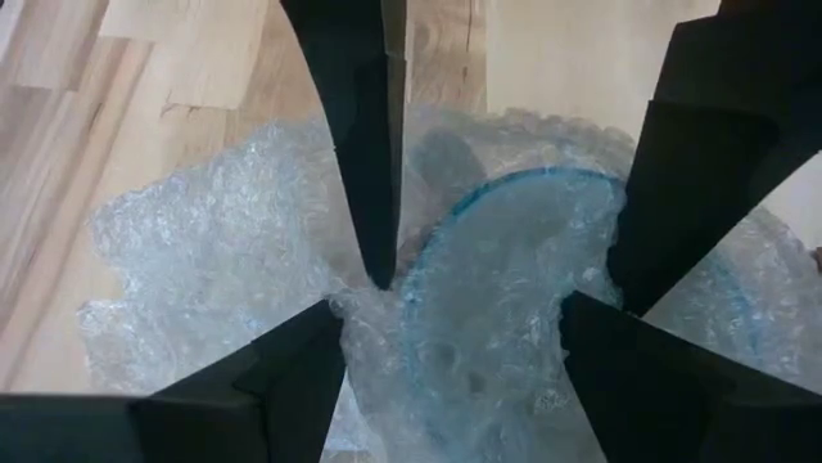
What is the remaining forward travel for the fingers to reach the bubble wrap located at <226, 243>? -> Looks like 3.2 inches.
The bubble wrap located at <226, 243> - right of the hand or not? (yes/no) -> no
